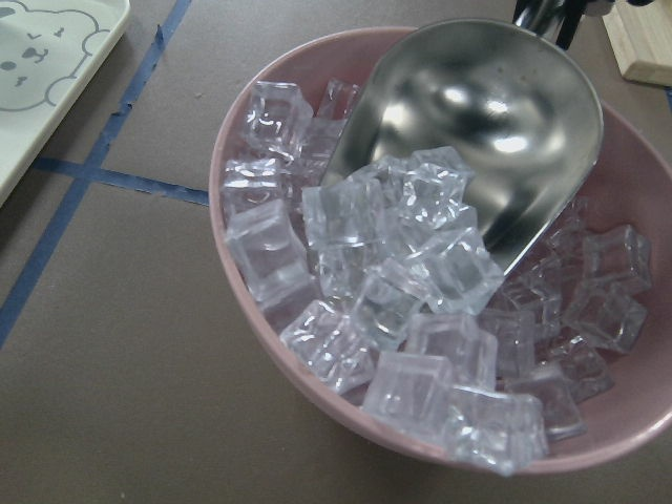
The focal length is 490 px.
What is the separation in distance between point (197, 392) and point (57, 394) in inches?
2.49

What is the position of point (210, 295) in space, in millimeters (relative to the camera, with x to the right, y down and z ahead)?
(-67, 22, 259)

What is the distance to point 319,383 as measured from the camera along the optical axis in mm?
158

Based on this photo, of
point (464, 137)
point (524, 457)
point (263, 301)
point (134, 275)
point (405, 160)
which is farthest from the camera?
point (134, 275)

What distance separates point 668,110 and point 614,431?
1.075 ft

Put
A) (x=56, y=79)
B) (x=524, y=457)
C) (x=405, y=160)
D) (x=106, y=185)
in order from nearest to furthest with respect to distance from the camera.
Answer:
(x=524, y=457)
(x=405, y=160)
(x=106, y=185)
(x=56, y=79)

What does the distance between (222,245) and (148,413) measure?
4.06 inches

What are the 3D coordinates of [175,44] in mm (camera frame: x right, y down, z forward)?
(-115, -150, 349)

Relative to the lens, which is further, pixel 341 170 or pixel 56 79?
pixel 56 79

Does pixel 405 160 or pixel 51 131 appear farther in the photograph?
pixel 51 131

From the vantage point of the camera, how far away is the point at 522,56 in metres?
0.217

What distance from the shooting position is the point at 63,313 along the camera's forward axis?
24.4 centimetres

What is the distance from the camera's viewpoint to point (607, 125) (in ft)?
0.751

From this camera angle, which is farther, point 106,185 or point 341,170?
point 106,185

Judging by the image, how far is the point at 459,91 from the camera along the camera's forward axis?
0.727ft

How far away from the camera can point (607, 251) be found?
223mm

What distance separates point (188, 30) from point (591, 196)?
29.5 centimetres

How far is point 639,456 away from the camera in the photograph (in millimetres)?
247

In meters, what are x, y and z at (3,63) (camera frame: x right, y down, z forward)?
(-0.217, -0.125, 0.316)

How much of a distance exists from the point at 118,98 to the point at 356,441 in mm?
258

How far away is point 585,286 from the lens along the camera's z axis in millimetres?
220

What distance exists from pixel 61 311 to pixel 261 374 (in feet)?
0.346

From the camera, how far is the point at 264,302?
0.173 meters
